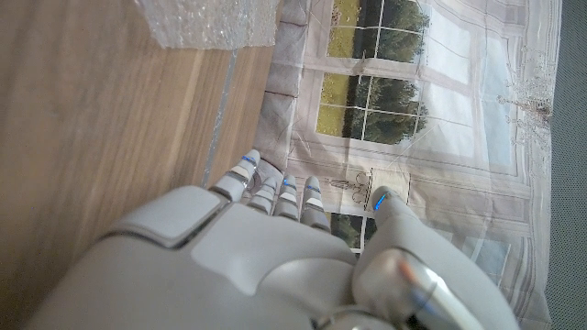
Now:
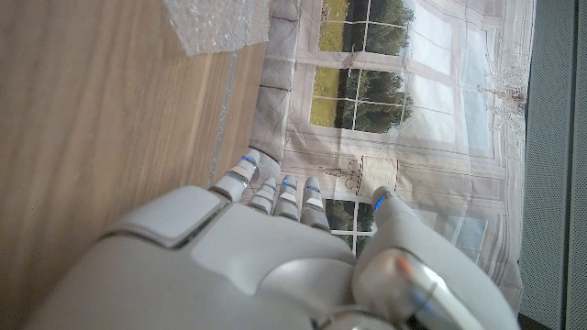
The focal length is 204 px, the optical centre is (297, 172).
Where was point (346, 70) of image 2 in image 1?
[356, 77]
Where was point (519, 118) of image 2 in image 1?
[544, 133]
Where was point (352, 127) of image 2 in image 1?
[361, 137]
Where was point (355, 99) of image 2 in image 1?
[365, 107]
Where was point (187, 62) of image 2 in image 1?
[167, 57]
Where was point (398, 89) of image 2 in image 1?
[412, 98]
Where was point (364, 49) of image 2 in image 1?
[376, 56]
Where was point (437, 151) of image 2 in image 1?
[453, 166]
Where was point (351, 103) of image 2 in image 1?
[361, 111]
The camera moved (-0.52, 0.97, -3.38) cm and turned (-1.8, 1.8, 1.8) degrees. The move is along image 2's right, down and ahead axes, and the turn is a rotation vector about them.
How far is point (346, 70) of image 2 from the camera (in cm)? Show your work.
Same point in image 1: (356, 77)
Lens distortion: small, but non-square pixels can throw off triangulation
Estimated depth: about 56.2 cm
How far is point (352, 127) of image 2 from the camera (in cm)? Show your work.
Same point in image 1: (361, 137)
Lens distortion: small
With the camera's turn undone = (361, 137) rotated by (1.8, -1.8, -1.8) degrees = (353, 129)
Shift in y = 129 - 127 = 2 px, too small to triangulate
Estimated depth: about 57.0 cm
